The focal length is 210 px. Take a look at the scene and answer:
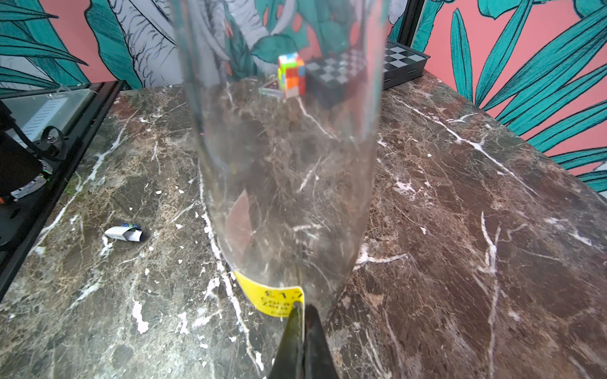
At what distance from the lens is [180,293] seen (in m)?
0.212

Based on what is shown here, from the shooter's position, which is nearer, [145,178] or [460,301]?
[460,301]

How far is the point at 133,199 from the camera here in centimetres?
28.6

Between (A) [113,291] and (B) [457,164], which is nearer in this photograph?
(A) [113,291]

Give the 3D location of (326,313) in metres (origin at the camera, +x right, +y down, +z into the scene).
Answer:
(0.025, 0.105, 0.203)

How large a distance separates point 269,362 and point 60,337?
0.627ft

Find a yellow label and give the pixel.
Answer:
(272, 295)

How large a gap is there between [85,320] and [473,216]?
427 mm

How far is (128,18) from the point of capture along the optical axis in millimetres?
429

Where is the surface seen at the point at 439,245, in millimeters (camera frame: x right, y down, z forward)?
(156, 53, 239)

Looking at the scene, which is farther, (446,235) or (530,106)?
(530,106)

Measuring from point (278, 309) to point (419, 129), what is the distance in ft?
1.242

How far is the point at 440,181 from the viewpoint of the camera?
0.294 metres

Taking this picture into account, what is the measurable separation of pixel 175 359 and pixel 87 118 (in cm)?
45.8

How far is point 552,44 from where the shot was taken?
322 millimetres

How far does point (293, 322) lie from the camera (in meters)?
0.079

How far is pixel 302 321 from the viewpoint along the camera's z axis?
0.081m

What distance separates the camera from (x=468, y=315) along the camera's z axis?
197mm
